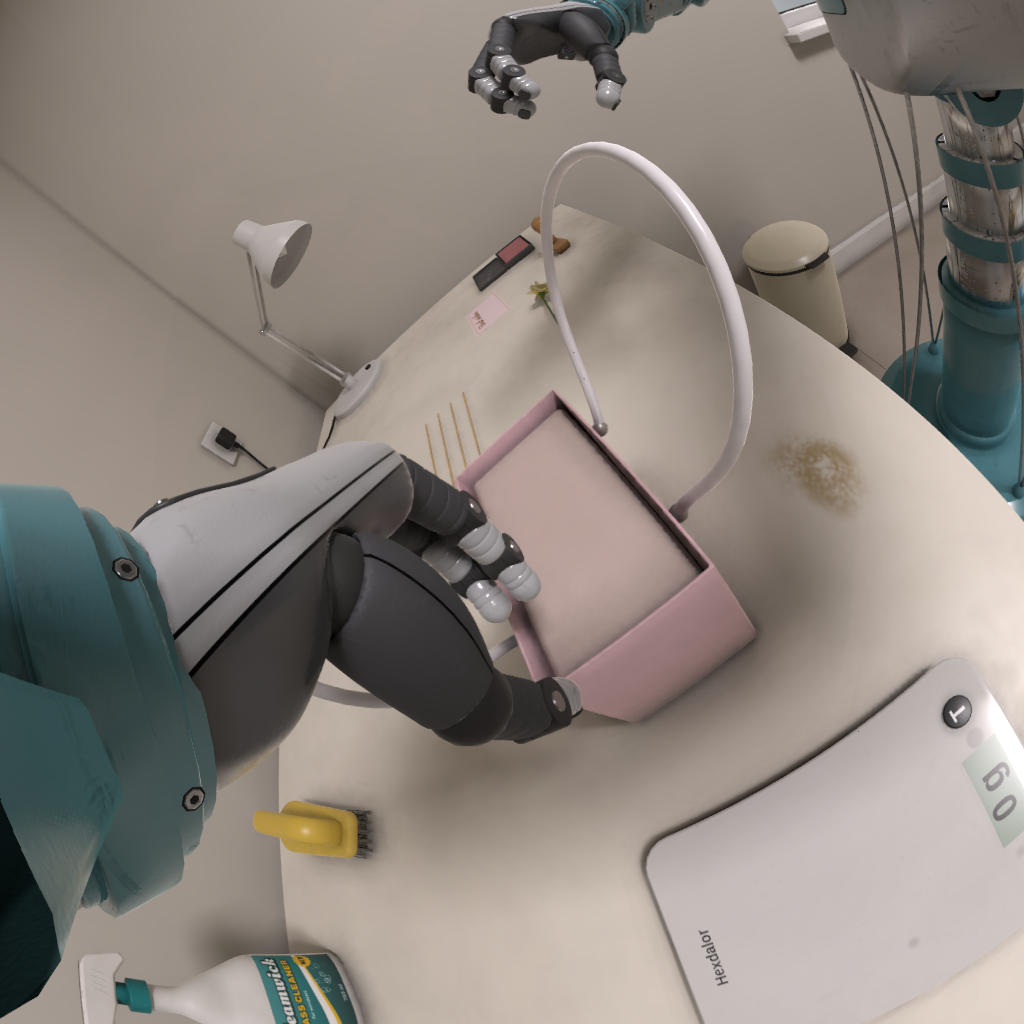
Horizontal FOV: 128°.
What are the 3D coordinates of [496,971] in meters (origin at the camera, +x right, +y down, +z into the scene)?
(-0.012, 0.342, 0.217)

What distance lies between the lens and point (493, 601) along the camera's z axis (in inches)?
7.42

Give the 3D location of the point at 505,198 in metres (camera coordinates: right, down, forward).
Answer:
(-0.016, -0.757, 0.925)

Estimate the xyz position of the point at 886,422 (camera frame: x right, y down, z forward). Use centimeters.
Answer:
(27.3, -6.5, 25.0)

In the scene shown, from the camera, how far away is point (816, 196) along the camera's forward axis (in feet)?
3.174

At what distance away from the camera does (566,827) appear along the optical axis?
263mm

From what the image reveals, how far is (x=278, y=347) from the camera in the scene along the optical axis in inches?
41.84

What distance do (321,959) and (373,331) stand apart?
1.256 m

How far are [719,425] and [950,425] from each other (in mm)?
634

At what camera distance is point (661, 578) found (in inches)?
8.07

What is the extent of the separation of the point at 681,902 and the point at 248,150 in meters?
1.360

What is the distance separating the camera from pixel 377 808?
0.370 m

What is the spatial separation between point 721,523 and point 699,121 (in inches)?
46.86

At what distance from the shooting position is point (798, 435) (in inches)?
11.68

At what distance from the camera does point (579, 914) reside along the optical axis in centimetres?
21.9

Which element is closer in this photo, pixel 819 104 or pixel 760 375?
pixel 760 375

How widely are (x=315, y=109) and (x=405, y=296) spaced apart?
21.48 inches

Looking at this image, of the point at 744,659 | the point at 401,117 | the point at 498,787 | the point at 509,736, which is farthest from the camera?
the point at 401,117

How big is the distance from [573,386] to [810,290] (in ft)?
2.931

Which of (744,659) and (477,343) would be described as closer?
(744,659)

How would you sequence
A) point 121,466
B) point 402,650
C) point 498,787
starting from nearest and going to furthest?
point 402,650 < point 498,787 < point 121,466

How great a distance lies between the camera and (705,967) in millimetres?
145

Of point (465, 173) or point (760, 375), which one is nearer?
point (760, 375)
